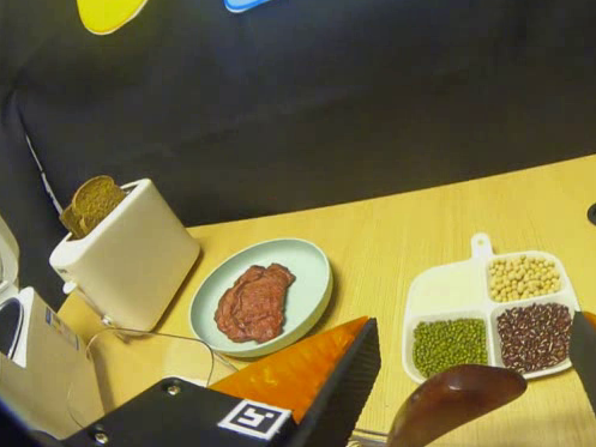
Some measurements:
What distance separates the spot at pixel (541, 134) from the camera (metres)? 0.376 m
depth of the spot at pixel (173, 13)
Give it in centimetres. 48.3 cm
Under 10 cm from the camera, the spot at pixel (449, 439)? no
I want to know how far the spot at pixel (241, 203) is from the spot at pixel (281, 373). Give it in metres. 0.555 m
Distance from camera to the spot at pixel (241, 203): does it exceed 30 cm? yes
